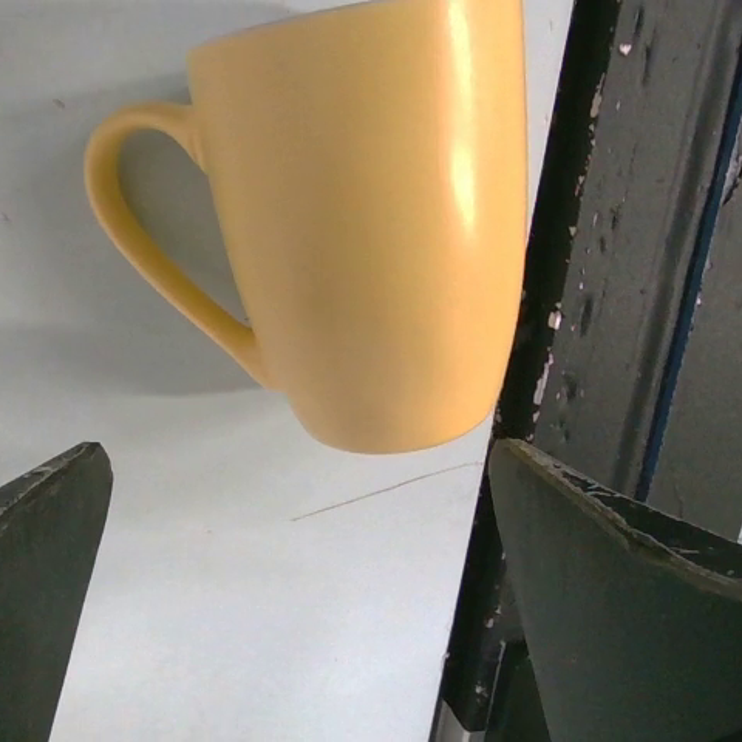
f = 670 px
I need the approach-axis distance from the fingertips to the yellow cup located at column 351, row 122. 0.040 m
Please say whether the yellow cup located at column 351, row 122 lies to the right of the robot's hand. Yes
